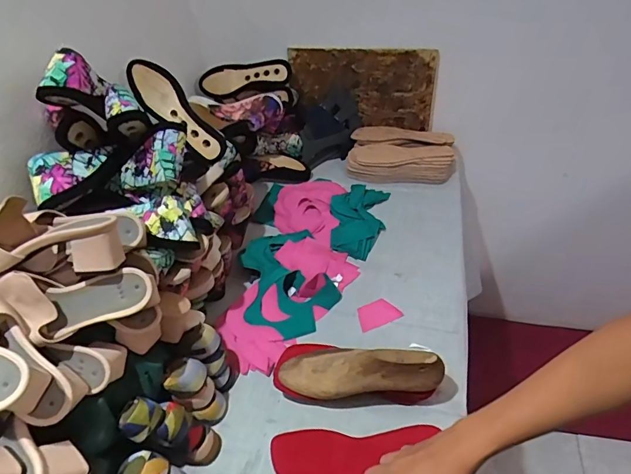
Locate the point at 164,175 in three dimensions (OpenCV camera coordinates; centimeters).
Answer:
(-23.9, -9.8, 67.9)

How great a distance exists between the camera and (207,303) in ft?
2.749

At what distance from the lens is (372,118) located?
113.9cm

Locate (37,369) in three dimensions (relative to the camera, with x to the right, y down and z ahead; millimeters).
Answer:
(-307, 146, 473)

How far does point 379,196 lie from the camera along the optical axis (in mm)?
1019

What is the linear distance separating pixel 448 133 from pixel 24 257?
91.5 cm

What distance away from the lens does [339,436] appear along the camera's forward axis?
0.617m

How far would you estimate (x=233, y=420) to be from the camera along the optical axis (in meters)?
0.683

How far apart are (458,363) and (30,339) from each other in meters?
0.613

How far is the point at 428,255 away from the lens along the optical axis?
0.903m

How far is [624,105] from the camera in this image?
0.805 m

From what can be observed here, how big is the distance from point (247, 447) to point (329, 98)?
841 mm

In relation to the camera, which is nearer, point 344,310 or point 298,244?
point 344,310

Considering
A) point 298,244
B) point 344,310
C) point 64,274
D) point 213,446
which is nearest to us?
point 64,274

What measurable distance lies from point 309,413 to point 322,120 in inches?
29.03

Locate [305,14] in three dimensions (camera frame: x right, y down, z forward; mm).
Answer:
(-20, -459, 888)

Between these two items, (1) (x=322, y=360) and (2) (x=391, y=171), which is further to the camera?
(2) (x=391, y=171)

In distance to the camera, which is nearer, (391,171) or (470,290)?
(391,171)

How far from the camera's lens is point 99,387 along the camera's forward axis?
0.541 m

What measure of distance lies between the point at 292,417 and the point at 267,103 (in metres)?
0.659

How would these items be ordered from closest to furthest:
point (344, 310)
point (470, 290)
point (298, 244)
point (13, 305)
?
point (13, 305)
point (344, 310)
point (298, 244)
point (470, 290)

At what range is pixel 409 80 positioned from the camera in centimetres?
104.6

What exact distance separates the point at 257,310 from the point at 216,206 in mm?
211
